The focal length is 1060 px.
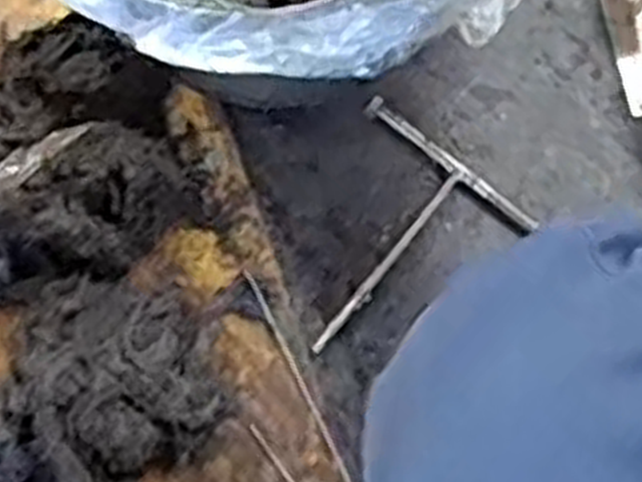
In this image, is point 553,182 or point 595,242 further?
point 553,182

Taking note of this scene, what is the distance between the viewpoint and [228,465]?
76.9 centimetres

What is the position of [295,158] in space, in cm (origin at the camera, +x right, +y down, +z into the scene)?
(-1.8, -6.3, 81.7)

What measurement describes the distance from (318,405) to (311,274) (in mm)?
97

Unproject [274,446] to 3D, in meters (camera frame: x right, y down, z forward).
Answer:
(-0.032, 0.146, 0.768)

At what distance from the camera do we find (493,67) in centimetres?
81.5

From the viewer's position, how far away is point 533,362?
0.937 feet

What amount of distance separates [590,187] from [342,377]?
23.3 centimetres

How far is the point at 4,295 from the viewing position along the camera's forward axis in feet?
2.648

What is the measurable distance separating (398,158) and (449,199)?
0.165 ft

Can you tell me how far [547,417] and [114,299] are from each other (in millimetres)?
552

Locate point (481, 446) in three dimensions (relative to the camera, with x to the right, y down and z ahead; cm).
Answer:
(4.3, 5.5, 28.5)

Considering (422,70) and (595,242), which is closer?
(595,242)

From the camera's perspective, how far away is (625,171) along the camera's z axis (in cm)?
78.9

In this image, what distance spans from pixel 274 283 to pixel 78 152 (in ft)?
0.545

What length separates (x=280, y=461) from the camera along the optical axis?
0.767 meters

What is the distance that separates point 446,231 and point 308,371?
14.4 centimetres

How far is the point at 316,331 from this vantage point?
0.781 metres

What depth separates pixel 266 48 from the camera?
0.670m

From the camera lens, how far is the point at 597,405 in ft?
0.910

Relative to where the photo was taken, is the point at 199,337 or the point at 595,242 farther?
the point at 199,337
